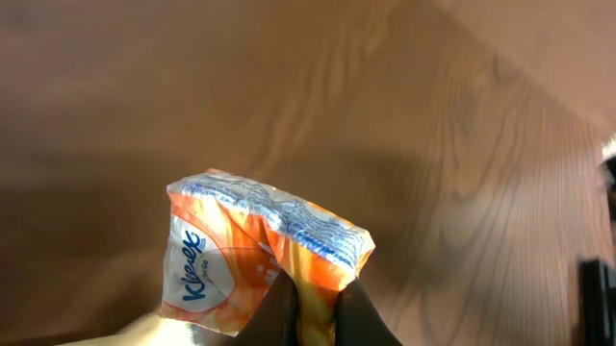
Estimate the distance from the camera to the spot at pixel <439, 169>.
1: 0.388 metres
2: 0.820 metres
1
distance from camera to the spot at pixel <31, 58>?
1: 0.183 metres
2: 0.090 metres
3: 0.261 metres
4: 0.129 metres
3
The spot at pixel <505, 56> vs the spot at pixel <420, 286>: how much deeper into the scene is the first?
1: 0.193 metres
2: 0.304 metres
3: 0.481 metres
2
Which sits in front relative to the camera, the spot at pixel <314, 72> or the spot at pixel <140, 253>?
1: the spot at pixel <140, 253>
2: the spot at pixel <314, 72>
1
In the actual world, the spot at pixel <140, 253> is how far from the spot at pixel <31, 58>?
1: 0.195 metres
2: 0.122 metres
1
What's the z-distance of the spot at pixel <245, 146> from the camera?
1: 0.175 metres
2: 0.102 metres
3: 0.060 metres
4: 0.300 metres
4
